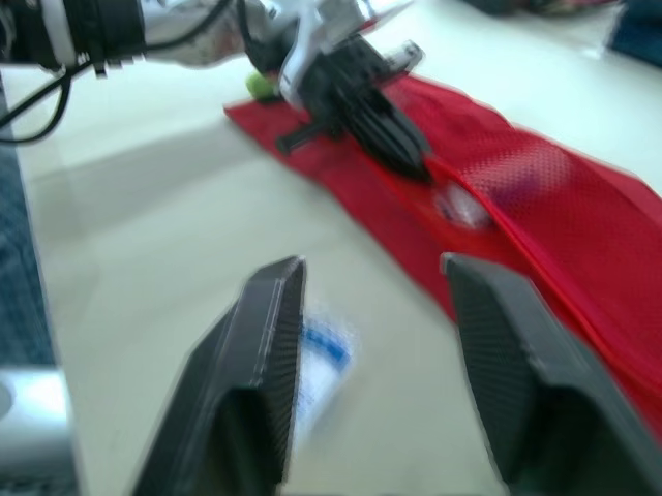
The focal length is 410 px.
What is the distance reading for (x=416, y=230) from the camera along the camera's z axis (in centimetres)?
25.4

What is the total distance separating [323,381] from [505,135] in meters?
0.230

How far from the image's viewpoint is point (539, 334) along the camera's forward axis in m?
0.062

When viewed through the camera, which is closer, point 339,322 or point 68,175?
point 339,322

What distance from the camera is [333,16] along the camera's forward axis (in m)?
0.250

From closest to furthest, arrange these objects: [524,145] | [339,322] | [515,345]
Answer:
[515,345], [339,322], [524,145]

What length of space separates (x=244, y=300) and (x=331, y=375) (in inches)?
5.20

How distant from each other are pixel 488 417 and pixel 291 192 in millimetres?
236

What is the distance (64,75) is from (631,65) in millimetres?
519

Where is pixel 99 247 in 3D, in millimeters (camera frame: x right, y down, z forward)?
(-151, 2, 261)

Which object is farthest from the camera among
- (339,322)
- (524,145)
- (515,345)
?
(524,145)

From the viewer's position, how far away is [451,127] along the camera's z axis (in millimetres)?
322

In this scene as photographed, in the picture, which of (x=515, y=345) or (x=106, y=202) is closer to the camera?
(x=515, y=345)

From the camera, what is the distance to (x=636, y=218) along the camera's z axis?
24.7cm

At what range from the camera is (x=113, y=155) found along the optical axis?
32.8cm

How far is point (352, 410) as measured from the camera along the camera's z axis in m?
0.180

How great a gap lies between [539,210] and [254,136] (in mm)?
223

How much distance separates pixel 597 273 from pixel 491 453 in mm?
185

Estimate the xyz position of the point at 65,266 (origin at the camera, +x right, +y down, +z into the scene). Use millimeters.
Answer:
(-168, 14, 252)

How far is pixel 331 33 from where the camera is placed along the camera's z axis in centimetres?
26.0

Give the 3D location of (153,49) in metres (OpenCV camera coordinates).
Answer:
(-0.127, -0.138, 0.285)

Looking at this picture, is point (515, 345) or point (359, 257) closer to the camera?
point (515, 345)

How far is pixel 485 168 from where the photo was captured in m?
0.269
